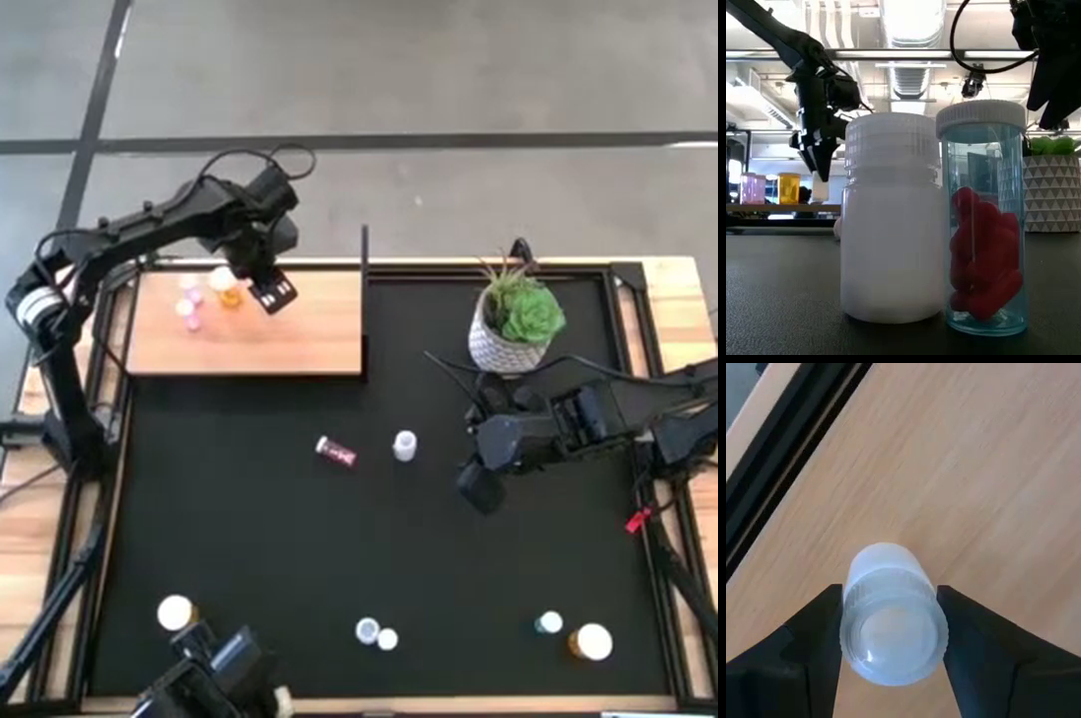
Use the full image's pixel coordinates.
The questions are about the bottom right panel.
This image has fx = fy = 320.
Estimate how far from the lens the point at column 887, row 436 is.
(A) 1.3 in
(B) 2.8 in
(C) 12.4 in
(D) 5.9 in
D

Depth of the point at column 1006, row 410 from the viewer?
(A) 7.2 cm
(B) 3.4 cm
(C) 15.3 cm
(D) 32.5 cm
C

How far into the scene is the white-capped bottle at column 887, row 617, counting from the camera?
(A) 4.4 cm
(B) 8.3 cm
B

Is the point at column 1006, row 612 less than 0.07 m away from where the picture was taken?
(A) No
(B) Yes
A

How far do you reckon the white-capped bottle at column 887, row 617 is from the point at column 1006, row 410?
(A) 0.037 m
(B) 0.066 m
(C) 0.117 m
C

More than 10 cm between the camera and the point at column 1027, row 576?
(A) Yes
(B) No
A

